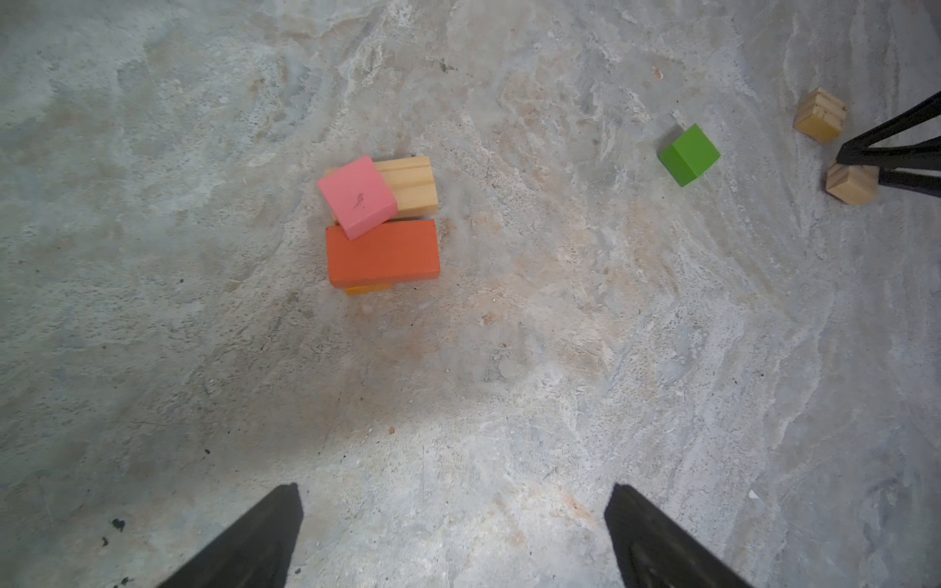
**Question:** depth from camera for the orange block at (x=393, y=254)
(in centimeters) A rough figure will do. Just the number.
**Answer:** 18

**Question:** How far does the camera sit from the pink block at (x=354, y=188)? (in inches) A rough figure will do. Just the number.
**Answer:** 7

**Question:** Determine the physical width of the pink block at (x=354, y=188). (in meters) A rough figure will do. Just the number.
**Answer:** 0.03

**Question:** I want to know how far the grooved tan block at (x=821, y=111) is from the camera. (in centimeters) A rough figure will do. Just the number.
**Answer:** 27

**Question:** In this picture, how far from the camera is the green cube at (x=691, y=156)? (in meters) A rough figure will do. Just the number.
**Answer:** 0.24

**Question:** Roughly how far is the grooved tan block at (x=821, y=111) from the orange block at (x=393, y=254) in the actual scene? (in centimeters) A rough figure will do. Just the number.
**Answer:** 37

